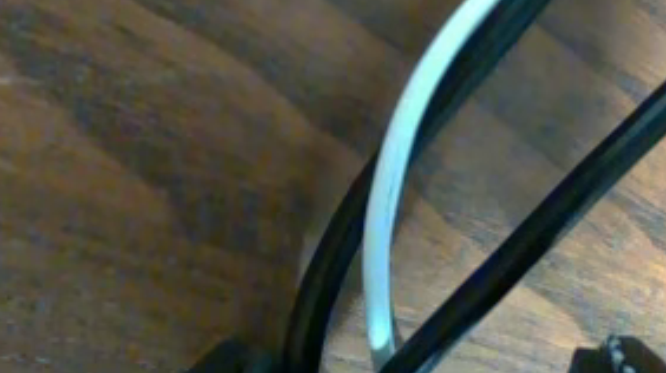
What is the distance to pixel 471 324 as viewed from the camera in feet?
0.35

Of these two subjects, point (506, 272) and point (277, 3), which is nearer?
point (277, 3)

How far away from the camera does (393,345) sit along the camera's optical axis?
106 mm

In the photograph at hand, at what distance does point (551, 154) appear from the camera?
10.8 cm

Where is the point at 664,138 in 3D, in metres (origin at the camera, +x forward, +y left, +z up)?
(0.115, -0.052, 0.007)

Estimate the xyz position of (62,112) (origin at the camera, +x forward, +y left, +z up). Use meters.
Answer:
(0.085, 0.028, 0.008)

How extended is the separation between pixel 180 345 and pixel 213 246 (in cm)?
1.3

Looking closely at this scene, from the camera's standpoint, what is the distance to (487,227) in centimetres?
10.9

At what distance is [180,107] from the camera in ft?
0.29

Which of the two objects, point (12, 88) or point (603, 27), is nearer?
point (12, 88)

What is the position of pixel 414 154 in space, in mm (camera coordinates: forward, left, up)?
(98, -11, 4)

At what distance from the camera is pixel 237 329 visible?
0.330 ft

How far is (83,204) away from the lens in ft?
0.29

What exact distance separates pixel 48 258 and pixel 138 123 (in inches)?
0.70

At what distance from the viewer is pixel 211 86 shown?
89mm

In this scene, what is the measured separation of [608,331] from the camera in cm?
12.3

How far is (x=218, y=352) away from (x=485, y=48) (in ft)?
0.16

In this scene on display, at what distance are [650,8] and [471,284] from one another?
48mm

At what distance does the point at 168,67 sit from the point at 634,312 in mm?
85

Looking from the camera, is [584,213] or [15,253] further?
[584,213]
